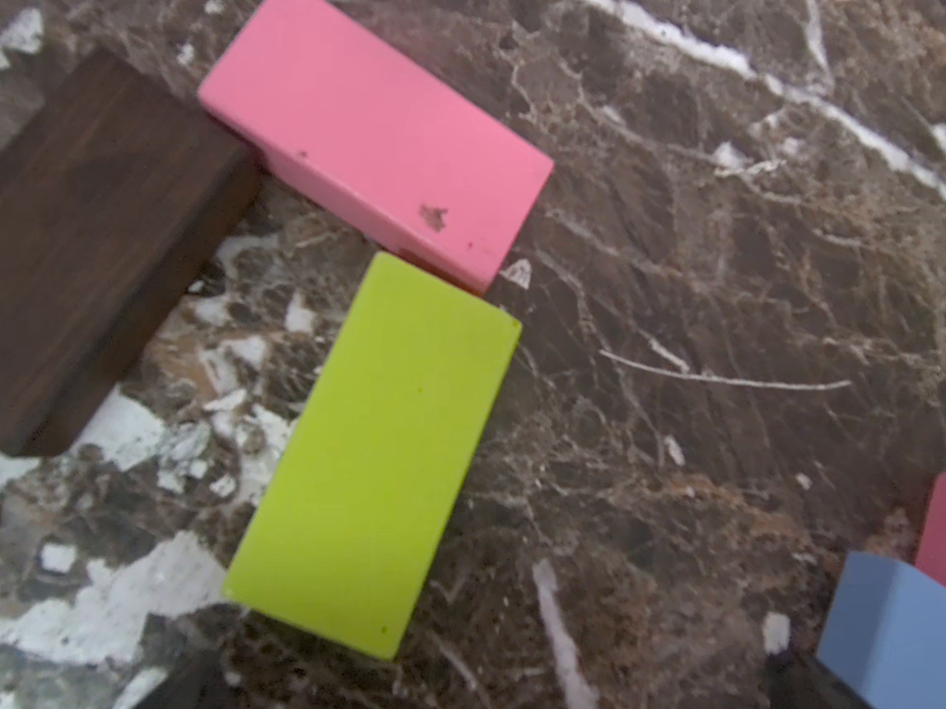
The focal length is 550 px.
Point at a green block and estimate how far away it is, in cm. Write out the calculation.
Location: (379, 455)
Edges: (297, 422), (460, 489)
Apparent size = √((460 − 297)² + (489 − 422)²) = 176 px
Actual size ≈ 3.0 cm
Depth = focal length × actual size / apparent size = 550 × 3.0 / 176 = 9.4 cm
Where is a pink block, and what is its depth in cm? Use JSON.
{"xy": [379, 130], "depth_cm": 10.3}
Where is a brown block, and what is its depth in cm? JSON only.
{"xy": [53, 247], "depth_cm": 8.8}
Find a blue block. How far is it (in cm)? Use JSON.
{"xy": [910, 642], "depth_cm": 11.5}
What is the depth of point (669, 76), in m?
0.14
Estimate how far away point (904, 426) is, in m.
0.14
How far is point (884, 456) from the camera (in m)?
0.14
